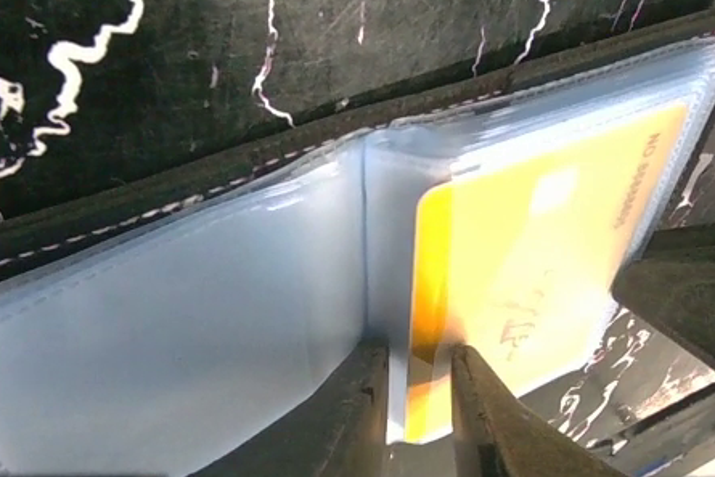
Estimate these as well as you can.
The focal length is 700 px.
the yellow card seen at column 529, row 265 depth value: 6 inches
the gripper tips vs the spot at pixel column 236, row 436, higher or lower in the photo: higher
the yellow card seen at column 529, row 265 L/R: right
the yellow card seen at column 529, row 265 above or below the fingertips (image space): above
